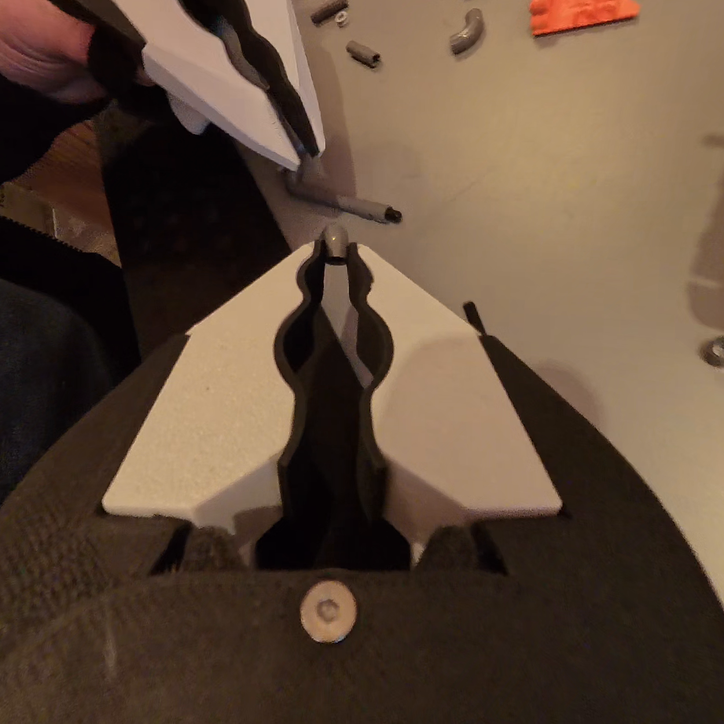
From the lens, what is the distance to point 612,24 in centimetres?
17.2

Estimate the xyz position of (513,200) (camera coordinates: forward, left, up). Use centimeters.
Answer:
(17.9, -5.9, 6.6)

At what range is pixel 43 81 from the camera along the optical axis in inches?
8.53

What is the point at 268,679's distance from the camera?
1.95 inches

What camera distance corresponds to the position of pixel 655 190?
15.6 centimetres

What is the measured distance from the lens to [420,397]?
0.272ft

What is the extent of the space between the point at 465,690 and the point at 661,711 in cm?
1.8

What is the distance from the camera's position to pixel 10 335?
214 mm

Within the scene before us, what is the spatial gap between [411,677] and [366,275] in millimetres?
82

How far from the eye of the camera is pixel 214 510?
0.066 meters

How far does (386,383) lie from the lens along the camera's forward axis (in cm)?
8.5

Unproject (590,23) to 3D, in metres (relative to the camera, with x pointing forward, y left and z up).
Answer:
(0.173, -0.091, 0.138)

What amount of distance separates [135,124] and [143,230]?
0.100 m

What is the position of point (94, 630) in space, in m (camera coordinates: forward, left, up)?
(0.051, 0.028, -0.026)

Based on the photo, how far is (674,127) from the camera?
0.512 feet
